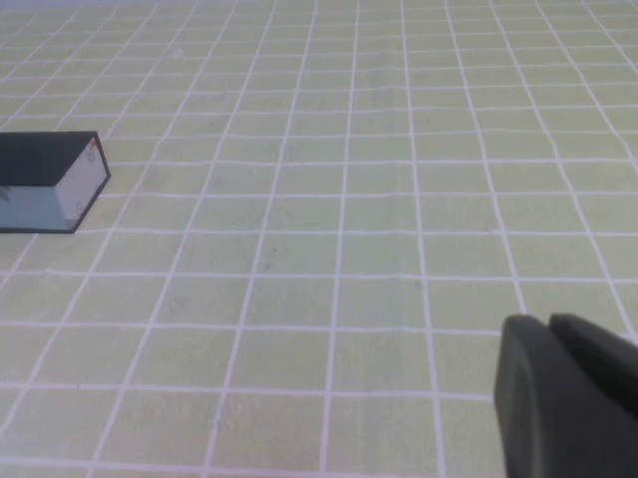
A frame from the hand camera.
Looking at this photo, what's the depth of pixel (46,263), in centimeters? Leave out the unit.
36.9
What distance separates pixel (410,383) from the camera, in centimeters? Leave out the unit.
28.8
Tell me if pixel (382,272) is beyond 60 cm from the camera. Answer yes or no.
no
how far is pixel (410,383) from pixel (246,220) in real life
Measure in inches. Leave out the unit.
6.3
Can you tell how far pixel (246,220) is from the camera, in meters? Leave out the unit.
0.393
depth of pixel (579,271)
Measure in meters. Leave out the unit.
0.343
